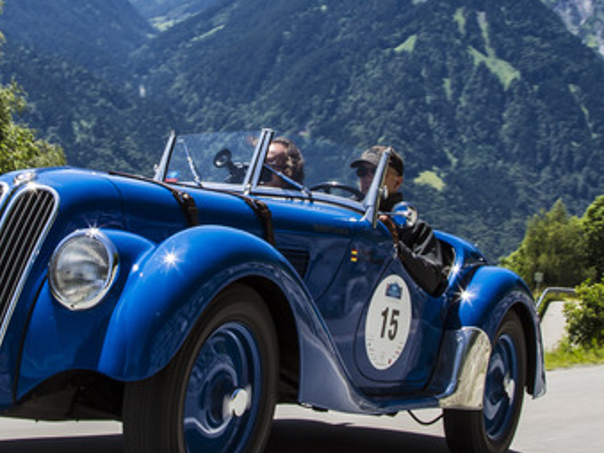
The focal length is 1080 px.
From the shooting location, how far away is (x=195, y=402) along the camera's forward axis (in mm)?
3970

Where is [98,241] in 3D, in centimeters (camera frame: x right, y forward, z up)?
(-74, 391, -6)

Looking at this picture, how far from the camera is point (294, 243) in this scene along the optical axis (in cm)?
507

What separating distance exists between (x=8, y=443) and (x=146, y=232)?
5.73 ft

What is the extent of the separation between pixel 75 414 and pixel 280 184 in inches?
81.4

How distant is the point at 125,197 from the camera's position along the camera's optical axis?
4343 mm

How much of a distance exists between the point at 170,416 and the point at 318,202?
2189 mm

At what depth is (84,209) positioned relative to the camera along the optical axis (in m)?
4.16

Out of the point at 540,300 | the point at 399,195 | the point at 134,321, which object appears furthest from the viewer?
the point at 540,300

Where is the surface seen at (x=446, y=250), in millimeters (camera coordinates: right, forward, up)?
(877, 6609, -148)

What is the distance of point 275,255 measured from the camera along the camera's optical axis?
4.31m

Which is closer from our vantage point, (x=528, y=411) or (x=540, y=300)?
(x=528, y=411)

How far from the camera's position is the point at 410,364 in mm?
5855

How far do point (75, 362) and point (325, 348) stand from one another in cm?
130

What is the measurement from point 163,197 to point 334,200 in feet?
4.89

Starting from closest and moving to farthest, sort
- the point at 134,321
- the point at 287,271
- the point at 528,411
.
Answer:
the point at 134,321 → the point at 287,271 → the point at 528,411

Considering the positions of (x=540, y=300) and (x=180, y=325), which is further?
(x=540, y=300)

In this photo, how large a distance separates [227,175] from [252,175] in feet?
0.47

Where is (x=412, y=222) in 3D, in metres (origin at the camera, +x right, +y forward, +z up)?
(0.63, 6.19, 0.02)

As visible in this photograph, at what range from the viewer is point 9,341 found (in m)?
3.88

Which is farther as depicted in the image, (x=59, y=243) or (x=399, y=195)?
(x=399, y=195)

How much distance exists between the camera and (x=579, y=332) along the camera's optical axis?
77.4ft

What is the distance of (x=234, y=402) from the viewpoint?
415 centimetres
